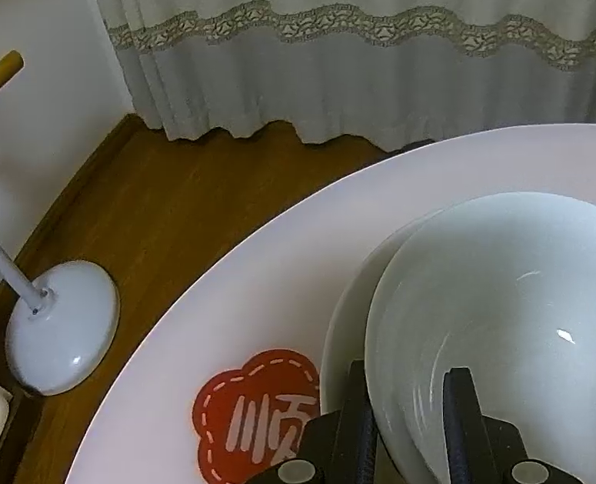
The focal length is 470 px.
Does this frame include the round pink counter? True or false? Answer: True.
